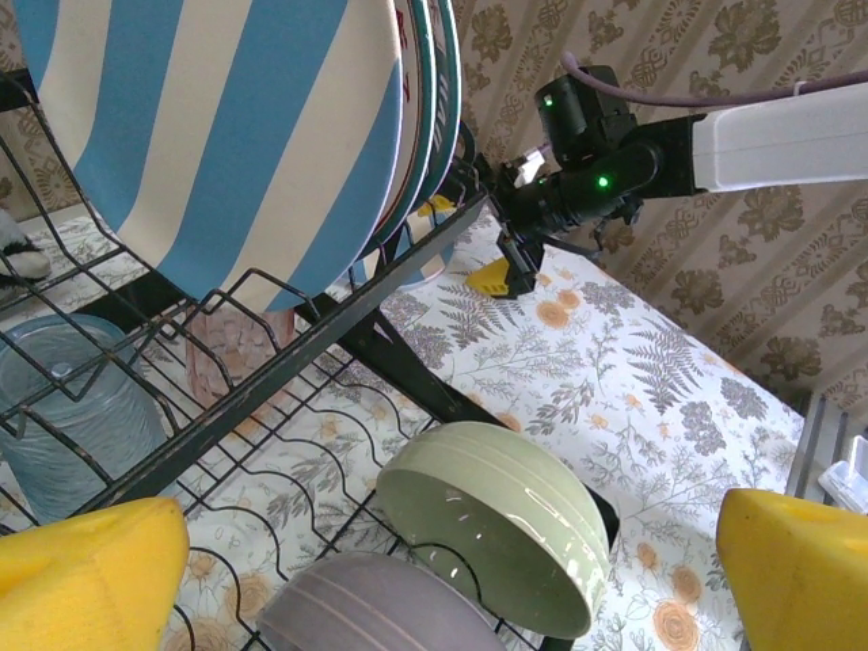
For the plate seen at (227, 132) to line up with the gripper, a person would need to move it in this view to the right.
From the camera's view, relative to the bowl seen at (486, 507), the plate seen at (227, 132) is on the left.
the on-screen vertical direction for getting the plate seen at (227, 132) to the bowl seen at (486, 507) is down
